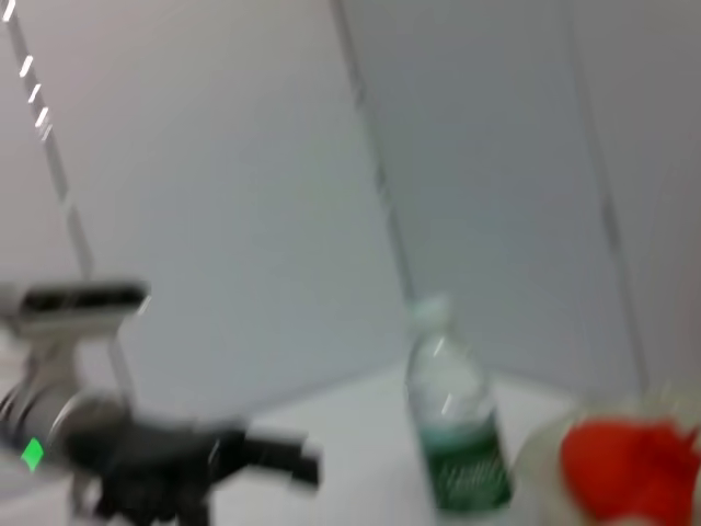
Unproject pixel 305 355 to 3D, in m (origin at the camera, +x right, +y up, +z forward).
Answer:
(-0.072, -0.124, 0.901)

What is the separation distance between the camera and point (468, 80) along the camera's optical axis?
67.7cm

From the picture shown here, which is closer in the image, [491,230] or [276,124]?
[491,230]

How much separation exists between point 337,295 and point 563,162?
1.322ft

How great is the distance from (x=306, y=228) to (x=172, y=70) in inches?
10.11

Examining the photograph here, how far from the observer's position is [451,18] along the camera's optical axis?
669 millimetres

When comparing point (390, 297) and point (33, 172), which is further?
point (390, 297)

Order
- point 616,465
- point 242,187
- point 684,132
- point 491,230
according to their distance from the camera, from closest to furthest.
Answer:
point 616,465 → point 684,132 → point 491,230 → point 242,187

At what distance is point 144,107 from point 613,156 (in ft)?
1.785

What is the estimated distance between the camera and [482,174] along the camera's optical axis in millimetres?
712

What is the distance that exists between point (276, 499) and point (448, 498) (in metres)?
0.216

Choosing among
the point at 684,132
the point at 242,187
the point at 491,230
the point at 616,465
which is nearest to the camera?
the point at 616,465

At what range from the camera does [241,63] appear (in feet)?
2.803

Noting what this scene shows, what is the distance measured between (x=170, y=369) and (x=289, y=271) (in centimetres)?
19.6

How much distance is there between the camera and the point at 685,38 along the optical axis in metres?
0.478

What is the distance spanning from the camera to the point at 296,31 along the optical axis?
0.882m

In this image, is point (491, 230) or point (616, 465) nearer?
point (616, 465)

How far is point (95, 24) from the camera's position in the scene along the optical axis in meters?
0.787

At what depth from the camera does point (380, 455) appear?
2.147ft

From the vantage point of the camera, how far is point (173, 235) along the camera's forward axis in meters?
0.825

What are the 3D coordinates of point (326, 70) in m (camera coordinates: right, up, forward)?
(-0.042, 0.262, 0.899)

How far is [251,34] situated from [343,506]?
0.595 m

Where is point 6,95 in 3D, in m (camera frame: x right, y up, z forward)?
(-0.393, 0.188, 0.747)
